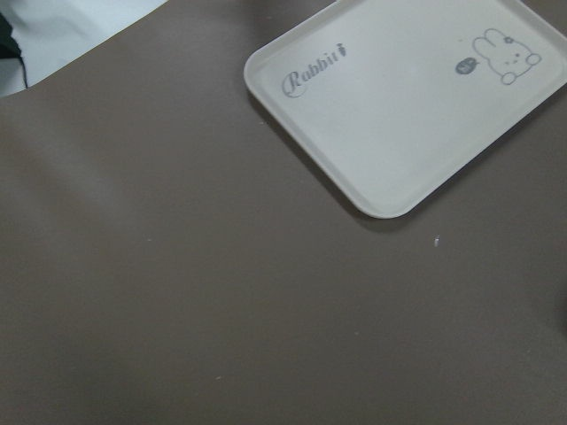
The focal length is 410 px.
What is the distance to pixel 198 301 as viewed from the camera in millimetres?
350

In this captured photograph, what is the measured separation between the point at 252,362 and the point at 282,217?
5.00 inches

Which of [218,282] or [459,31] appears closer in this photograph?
[218,282]

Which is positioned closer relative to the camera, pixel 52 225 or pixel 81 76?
pixel 52 225

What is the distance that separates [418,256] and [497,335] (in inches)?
3.55

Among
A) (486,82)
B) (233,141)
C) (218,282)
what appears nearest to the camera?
(218,282)

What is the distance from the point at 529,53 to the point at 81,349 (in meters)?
0.525

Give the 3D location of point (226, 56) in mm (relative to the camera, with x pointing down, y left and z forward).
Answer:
(-167, 61, 433)

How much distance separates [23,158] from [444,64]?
1.420ft

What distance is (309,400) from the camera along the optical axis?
32.7 centimetres

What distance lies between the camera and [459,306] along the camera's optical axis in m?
0.353

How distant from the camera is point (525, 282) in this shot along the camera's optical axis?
36.1 centimetres

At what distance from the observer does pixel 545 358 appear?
1.115ft

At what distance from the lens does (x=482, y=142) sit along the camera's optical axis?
40.1 centimetres

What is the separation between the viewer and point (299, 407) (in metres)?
0.325

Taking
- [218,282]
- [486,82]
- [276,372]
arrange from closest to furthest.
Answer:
[276,372] < [218,282] < [486,82]

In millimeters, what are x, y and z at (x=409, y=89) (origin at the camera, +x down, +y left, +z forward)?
(-129, -129, 423)

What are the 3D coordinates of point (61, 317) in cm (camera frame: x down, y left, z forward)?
(8.6, 18.6, 34.4)

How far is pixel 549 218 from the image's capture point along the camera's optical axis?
0.381 m

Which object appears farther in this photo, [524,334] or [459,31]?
[459,31]

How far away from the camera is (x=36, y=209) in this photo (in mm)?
375

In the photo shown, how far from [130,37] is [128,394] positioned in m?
0.352

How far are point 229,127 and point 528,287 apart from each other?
309mm
